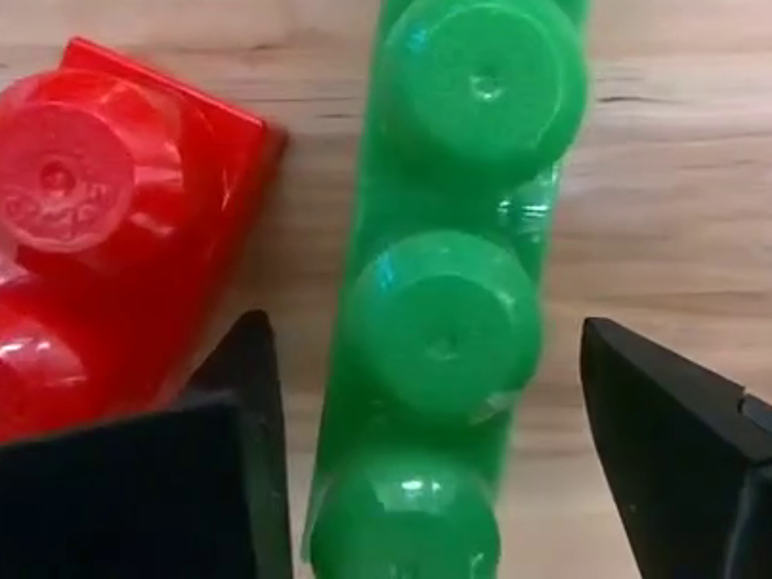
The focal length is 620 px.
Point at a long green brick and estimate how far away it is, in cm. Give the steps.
Position in the image: (459, 235)
Edge pixels: (352, 219), (547, 246)
Span in pixels = √((547 − 352)² + (246 − 219)²) = 197 px
Physical span ≈ 2.9 cm
Depth = focal length × physical span / span in pixels = 620 × 2.9 / 197 = 9.1 cm
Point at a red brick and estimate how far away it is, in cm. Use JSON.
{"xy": [69, 255], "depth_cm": 7.6}
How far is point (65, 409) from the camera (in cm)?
8.0
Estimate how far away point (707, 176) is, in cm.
11.7
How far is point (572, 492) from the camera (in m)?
0.12
